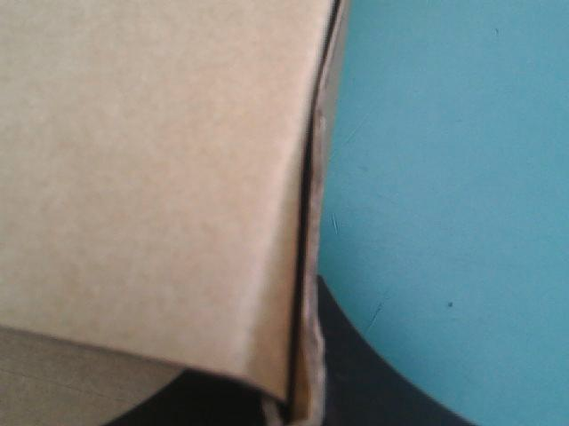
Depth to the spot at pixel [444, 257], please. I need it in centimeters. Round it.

24 cm

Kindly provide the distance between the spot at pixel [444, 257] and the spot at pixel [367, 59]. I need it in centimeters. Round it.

13 cm

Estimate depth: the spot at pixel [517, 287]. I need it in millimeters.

232 mm

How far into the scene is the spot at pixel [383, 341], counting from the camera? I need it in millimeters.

235 mm

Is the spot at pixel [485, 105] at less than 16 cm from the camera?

no

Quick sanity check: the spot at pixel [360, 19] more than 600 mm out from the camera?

no

